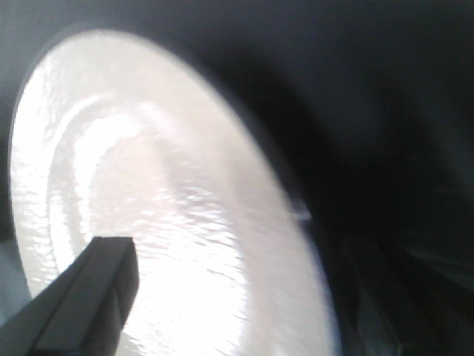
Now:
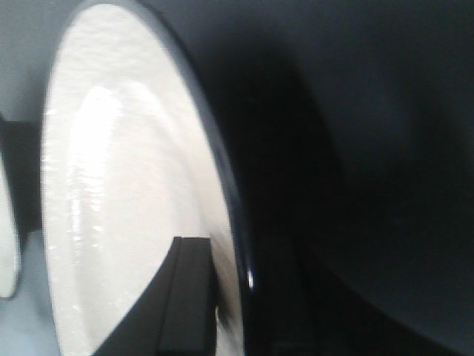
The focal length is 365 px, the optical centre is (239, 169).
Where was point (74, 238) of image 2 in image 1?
[39, 239]
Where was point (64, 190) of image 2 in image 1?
[27, 194]
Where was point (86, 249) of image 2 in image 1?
[50, 248]
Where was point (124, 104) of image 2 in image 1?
[77, 107]
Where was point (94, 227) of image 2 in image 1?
[57, 226]
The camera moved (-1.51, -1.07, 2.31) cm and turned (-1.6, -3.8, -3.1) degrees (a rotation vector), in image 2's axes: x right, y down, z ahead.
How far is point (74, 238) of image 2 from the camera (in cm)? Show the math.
In image 1: (39, 239)
Lens distortion: small
Corrected for the turn = (39, 239) rotated by (1.6, 3.8, 3.1) degrees = (67, 217)
Disparity in y = 217 - 238 = -21 px
Pixels from centre = 217 - 169 = 48 px
Depth = (focal length × move down - pixels from centre × move ahead) / disparity = (365 × (-1.07) - 48 × 2.31) / (-21) = (-390.55 - 110.88) / (-21) = -501.43 / (-21) = 23.9 cm
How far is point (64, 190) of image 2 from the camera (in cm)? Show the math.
In image 1: (27, 194)
Lens distortion: small
Corrected for the turn = (27, 194) rotated by (1.6, 3.8, 3.1) degrees = (58, 173)
Disparity in y = 173 - 190 = -17 px
Pixels from centre = 173 - 169 = 4 px
Depth = (focal length × move down - pixels from centre × move ahead) / disparity = (365 × (-1.07) - 4 × 2.31) / (-17) = (-390.55 - 9.24) / (-17) = -399.79 / (-17) = 23.5 cm
